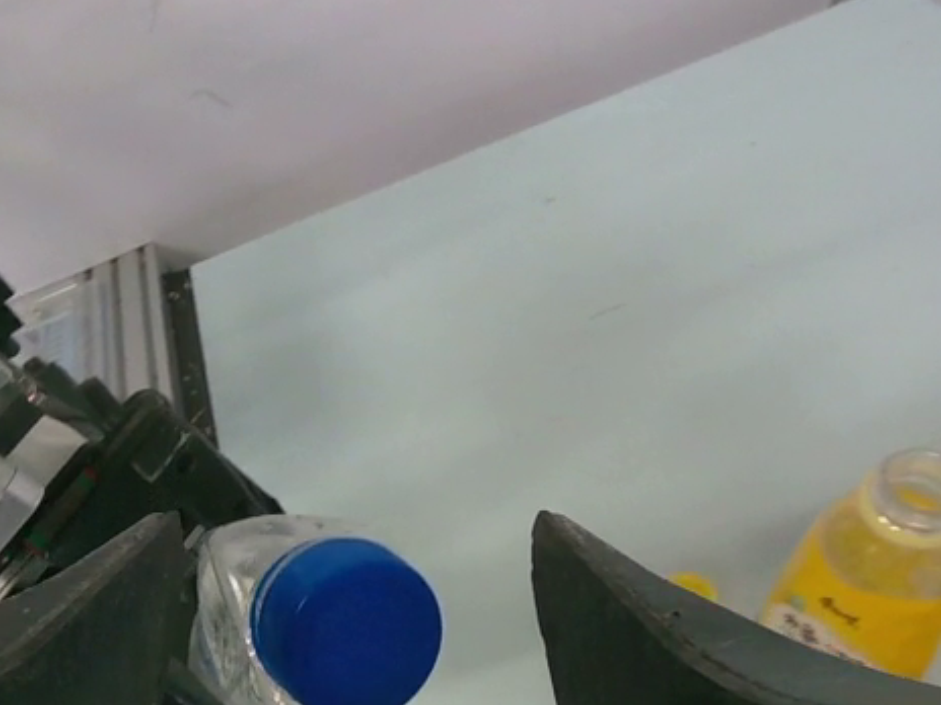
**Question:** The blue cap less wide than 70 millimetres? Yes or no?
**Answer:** Yes.

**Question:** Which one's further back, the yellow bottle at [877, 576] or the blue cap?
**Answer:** yellow bottle

